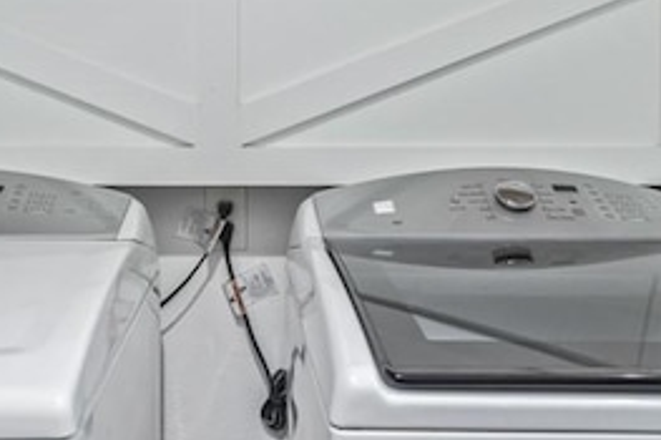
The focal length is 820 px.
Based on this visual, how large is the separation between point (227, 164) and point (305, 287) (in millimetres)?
539

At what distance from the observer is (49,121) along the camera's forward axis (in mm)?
1641

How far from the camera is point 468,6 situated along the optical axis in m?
1.71

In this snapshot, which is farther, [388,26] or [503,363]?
[388,26]

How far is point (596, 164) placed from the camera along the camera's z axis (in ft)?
5.86

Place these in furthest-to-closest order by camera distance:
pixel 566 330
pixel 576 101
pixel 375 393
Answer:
1. pixel 576 101
2. pixel 566 330
3. pixel 375 393

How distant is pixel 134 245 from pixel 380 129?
0.63m

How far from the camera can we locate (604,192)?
1.58m

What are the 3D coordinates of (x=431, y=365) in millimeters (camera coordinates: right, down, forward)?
(90, 133, 811)

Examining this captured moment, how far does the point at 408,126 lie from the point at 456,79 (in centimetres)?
14

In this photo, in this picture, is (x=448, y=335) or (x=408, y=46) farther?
(x=408, y=46)

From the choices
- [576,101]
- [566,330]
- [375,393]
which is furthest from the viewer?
[576,101]

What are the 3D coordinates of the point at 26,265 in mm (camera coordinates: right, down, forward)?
(-416, 61, 1091)

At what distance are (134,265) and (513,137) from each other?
0.89 metres

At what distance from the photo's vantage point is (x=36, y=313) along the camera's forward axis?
873mm

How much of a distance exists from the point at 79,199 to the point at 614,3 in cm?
116

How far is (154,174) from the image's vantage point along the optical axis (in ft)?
5.44

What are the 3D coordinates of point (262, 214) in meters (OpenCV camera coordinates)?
(-0.15, -0.02, 1.78)

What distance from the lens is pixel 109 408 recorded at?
35.8 inches

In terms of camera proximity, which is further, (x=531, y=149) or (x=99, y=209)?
(x=531, y=149)

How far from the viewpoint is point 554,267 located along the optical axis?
1.23m

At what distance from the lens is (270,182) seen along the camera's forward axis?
169 centimetres

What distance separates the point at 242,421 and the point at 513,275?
2.84 ft
